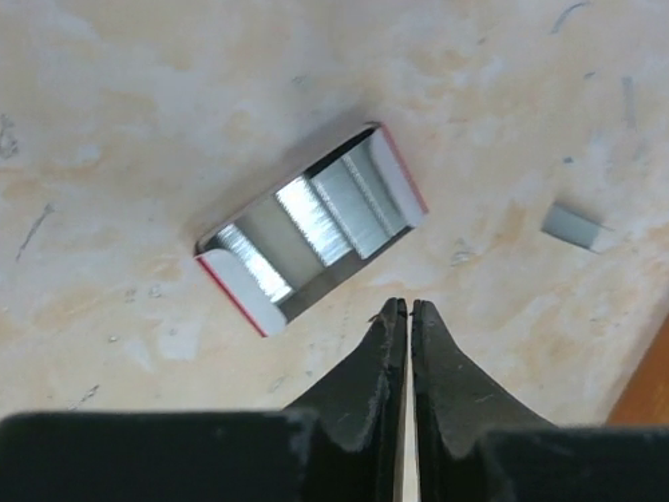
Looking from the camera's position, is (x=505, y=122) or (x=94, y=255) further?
(x=505, y=122)

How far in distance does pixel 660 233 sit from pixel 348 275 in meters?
0.18

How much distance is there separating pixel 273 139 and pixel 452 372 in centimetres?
11.0

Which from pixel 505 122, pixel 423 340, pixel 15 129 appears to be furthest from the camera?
pixel 505 122

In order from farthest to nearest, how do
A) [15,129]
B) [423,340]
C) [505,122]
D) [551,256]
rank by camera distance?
[551,256] → [505,122] → [15,129] → [423,340]

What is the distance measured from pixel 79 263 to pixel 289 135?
0.07m

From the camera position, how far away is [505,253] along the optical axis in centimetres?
23.9

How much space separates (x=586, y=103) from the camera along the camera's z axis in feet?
0.74

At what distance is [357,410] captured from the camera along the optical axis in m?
0.08

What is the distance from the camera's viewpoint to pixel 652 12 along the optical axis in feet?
0.73

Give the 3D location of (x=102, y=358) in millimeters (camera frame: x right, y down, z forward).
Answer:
(-70, 33, 188)

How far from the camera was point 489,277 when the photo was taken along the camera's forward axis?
24.1 cm

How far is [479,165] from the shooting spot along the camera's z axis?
21.7 cm

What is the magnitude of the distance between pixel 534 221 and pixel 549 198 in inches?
0.46

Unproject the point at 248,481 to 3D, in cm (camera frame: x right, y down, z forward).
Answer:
(-0.5, 1.2, 3.2)

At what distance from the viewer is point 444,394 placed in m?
0.09

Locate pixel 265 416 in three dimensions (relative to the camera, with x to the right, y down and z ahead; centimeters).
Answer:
(-0.4, 1.0, 3.5)

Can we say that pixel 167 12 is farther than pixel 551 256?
No

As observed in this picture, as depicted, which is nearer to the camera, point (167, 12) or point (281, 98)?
point (167, 12)

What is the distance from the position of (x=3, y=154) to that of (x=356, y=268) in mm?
107

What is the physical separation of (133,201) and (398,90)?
90mm

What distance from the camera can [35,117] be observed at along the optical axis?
157 mm

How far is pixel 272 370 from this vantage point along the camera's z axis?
215 millimetres
